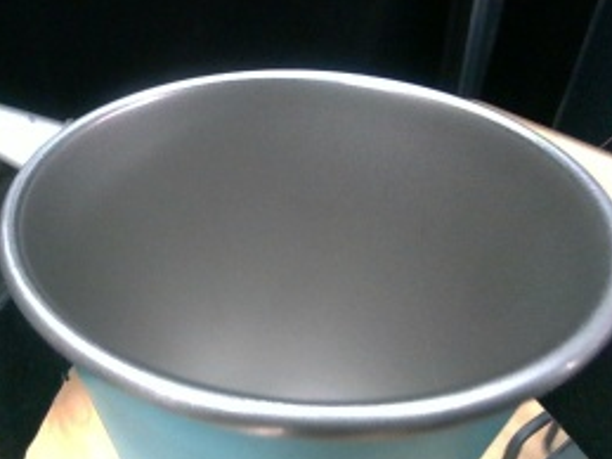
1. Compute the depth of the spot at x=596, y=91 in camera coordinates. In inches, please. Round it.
51
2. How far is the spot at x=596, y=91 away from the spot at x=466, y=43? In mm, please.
316
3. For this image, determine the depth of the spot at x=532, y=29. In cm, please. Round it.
131
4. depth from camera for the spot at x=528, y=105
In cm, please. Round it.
138
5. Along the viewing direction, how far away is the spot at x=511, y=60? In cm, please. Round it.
139
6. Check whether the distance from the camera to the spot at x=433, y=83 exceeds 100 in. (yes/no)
No
